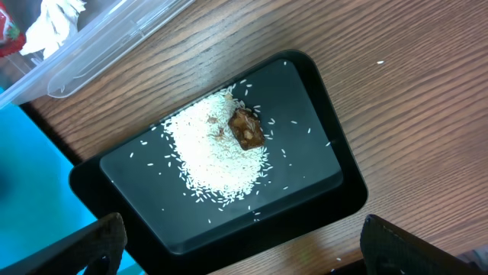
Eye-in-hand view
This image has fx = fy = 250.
> A puck slides from the white tissue horizontally toward the left border of the image. Will it go over the image's central vertical line?
No.
> Would it be wrong to say the white tissue is in the left half of the picture?
No.
